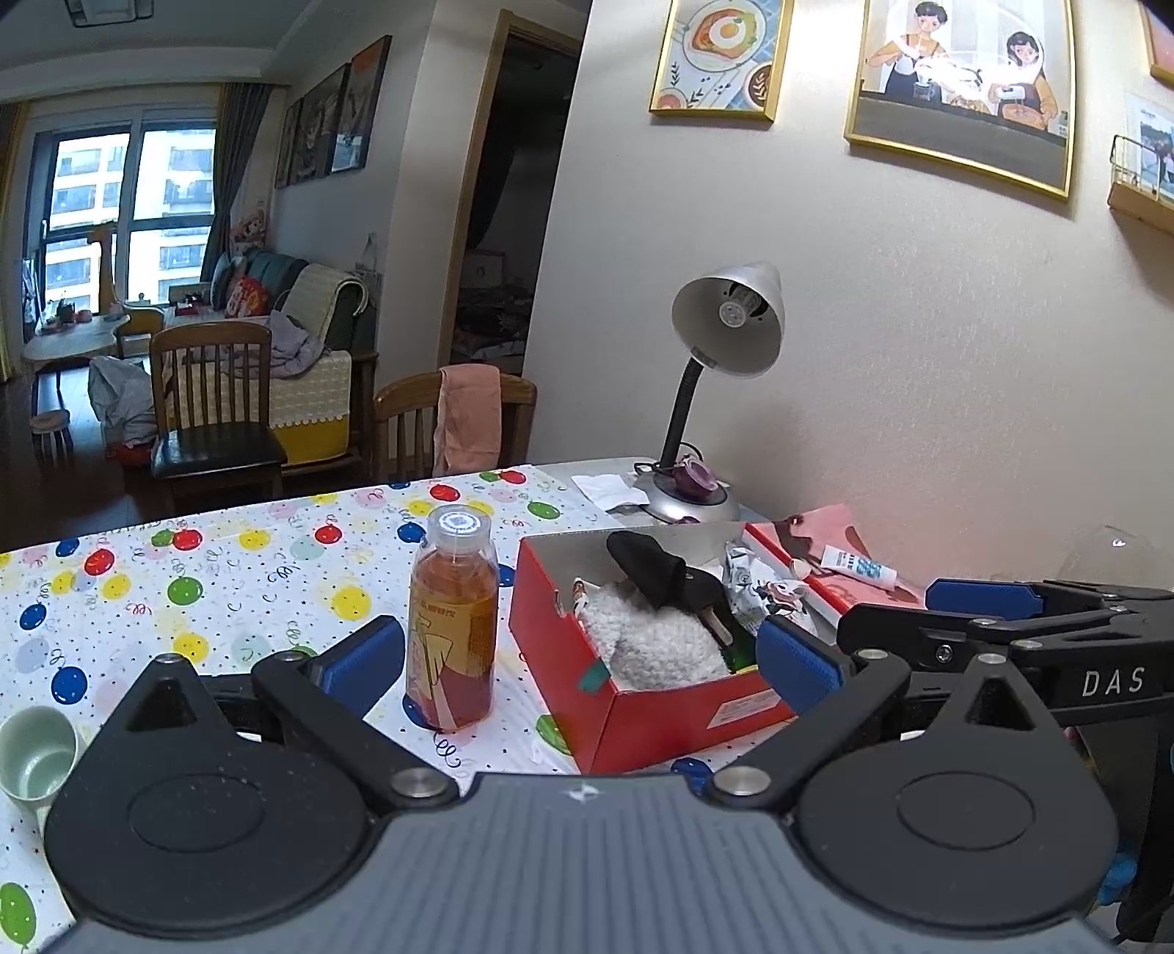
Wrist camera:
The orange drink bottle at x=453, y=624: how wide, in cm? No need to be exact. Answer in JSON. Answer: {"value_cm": 7}
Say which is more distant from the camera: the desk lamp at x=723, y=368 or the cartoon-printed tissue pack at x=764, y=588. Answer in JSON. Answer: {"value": "desk lamp"}
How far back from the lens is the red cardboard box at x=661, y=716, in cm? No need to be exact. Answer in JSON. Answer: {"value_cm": 38}
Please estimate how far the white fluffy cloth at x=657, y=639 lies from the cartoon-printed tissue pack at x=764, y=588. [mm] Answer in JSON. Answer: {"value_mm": 121}
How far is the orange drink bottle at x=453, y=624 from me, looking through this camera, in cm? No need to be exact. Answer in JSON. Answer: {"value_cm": 37}
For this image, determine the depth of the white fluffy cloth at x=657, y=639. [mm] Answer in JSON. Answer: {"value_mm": 434}
